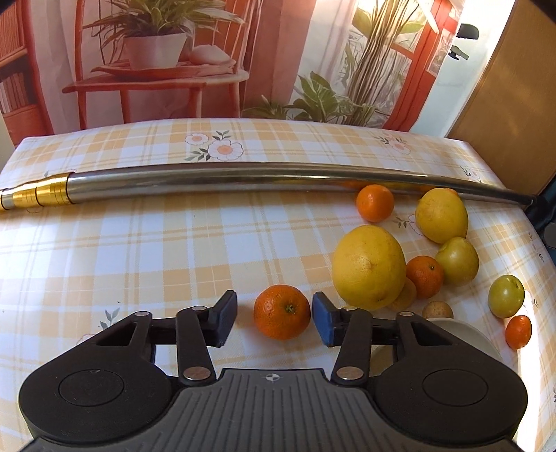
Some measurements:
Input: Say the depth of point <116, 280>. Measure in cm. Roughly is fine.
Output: 16 centimeters, roughly.
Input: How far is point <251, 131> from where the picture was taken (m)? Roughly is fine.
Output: About 0.30 meters.
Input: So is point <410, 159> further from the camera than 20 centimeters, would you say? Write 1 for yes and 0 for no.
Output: 1
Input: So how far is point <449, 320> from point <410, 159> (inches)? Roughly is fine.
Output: It comes to 10 inches.
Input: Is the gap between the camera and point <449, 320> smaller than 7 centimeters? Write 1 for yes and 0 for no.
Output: 0
